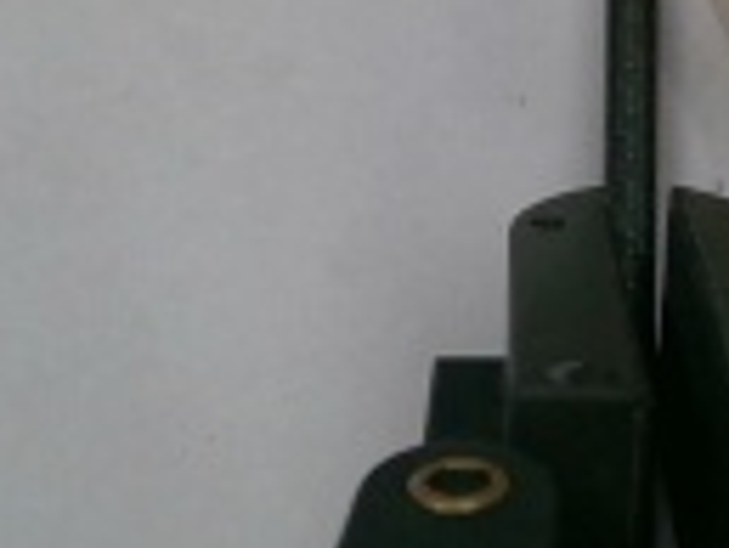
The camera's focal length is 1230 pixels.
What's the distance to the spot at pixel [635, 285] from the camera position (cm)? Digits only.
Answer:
9.6
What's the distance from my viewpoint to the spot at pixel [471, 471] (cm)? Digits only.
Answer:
7.1
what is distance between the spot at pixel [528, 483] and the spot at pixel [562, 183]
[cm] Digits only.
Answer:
5.3
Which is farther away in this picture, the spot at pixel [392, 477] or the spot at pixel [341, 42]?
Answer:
spot at pixel [341, 42]
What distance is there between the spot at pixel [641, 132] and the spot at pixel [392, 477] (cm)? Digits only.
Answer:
6.0
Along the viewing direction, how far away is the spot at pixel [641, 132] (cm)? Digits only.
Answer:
11.8
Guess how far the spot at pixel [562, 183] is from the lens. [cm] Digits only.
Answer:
11.7
